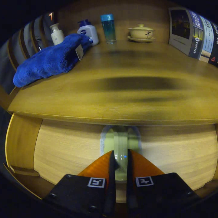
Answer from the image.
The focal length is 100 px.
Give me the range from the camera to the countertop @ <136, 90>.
9.9 cm
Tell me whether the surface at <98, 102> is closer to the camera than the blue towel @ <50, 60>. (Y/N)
Y
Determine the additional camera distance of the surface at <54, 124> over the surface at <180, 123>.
17.4 cm
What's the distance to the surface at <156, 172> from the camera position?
6.8 cm
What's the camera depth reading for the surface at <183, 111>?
7.3 cm
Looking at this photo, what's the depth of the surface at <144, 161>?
9.3 cm
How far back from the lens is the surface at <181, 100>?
8.1 cm
